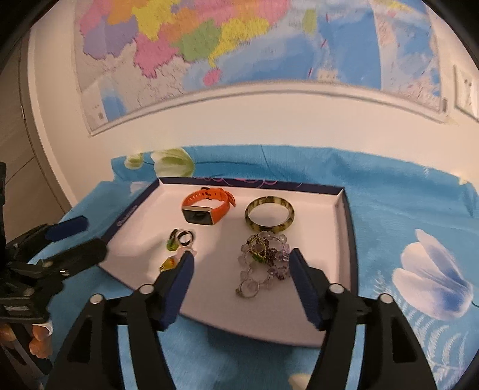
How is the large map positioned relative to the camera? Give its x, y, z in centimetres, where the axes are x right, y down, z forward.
(-11.2, -27.2, 23.6)

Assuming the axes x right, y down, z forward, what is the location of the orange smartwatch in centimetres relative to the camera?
(-5.7, 0.9, 22.7)

